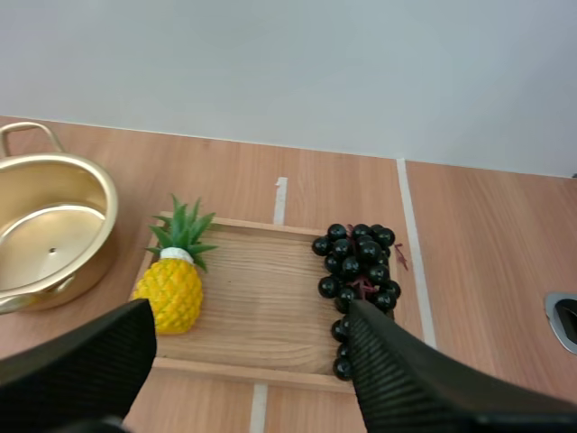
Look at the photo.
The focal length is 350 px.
Looking at this photo, what's the depth of the surface at (x=283, y=212)? -> 43.0 centimeters
68 centimeters — is the surface at (x=177, y=382) closer than that to the camera? -> yes
Straight-line distance, the surface at (x=177, y=382) to the surface at (x=235, y=170)? -> 26.1 centimeters
